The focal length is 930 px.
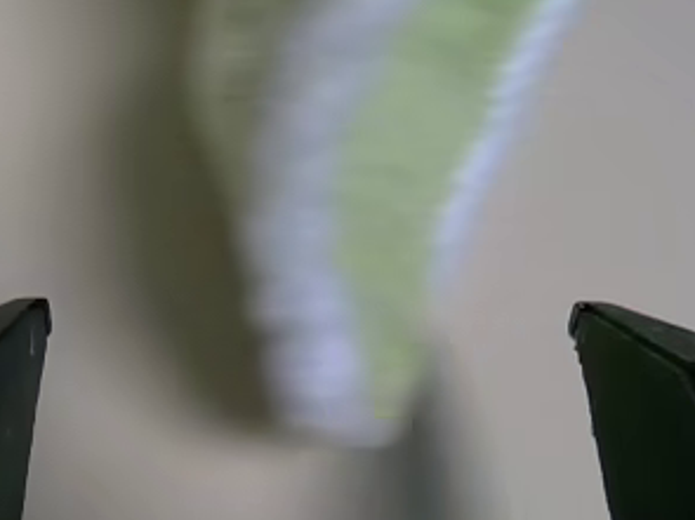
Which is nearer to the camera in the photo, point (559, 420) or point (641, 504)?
point (641, 504)

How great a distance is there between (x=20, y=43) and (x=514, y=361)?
0.104 m

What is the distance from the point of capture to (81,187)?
0.148 m

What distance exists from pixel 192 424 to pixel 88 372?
0.055 ft

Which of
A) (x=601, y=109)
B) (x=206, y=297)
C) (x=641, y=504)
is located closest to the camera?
(x=641, y=504)

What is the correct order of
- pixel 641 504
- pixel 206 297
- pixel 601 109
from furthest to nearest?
pixel 601 109
pixel 206 297
pixel 641 504

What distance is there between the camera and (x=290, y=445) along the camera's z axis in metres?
0.140

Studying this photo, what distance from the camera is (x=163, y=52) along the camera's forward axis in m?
0.171

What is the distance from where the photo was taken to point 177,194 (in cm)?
15.5

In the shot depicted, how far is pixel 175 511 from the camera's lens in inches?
4.99

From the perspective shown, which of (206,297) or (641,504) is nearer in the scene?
(641,504)

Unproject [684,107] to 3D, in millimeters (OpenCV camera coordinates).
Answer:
(81, -37, 237)

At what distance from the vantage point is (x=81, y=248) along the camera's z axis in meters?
0.142

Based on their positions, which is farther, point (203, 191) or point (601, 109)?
point (601, 109)

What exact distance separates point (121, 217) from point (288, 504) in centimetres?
5.2

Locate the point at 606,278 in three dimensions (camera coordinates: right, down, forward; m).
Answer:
(0.050, 0.004, 0.190)

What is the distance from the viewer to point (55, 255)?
0.139 m

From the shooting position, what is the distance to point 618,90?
0.229m

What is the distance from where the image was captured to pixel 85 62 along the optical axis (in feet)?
0.530

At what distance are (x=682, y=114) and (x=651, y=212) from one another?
4.0cm

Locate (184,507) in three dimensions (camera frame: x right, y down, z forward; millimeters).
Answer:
(-23, 34, 128)

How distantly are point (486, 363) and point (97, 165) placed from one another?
0.244 ft

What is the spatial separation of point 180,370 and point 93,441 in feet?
0.059
